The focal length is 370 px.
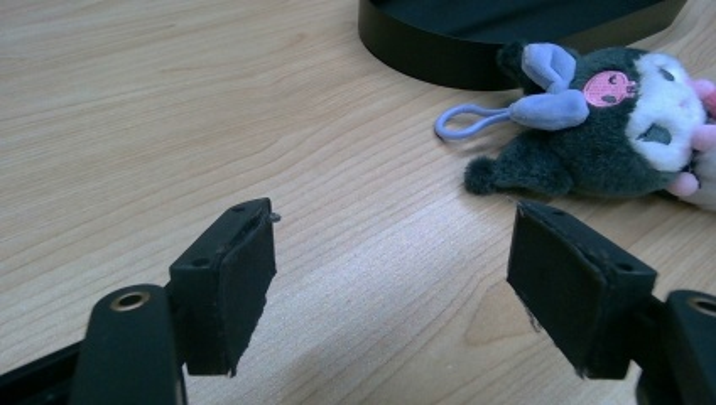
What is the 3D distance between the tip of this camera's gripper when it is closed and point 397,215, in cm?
5.1

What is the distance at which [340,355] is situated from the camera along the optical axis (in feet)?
0.410

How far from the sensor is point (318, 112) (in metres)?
0.206

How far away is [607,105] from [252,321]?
0.158m

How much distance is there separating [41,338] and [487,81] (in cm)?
24.1

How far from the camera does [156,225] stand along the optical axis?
0.154 metres

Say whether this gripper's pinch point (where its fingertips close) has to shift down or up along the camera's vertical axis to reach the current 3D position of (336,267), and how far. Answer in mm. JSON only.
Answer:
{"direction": "down", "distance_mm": 18}

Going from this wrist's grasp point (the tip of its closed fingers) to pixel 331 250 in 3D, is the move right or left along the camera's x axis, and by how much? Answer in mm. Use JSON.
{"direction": "left", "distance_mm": 20}

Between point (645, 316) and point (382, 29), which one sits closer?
point (645, 316)

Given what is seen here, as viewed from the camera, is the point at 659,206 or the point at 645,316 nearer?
the point at 645,316

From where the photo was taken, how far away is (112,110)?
0.200 meters

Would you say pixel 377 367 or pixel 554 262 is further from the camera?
pixel 377 367

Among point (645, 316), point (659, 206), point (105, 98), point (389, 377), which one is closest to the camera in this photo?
point (645, 316)

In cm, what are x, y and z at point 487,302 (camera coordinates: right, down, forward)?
(4.9, 3.8, 13.9)

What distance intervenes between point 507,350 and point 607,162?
0.282 ft

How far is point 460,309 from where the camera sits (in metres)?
0.137

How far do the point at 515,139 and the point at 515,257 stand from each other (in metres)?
0.090

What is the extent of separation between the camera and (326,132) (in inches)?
7.71

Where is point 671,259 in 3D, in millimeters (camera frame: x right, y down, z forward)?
(133, 24, 154)

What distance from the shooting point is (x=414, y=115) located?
20.9cm

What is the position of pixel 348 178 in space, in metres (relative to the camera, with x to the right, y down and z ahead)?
(-0.005, -0.012, 0.176)

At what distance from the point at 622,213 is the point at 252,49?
0.234 m

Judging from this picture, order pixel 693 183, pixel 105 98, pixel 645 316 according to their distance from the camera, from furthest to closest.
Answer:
pixel 105 98, pixel 693 183, pixel 645 316

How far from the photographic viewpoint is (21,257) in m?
0.142

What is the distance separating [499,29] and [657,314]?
10.34 inches

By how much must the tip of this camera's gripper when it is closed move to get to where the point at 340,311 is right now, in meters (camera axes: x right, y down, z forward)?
(-0.016, 0.032, 0.021)

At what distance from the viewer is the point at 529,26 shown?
11.00 inches
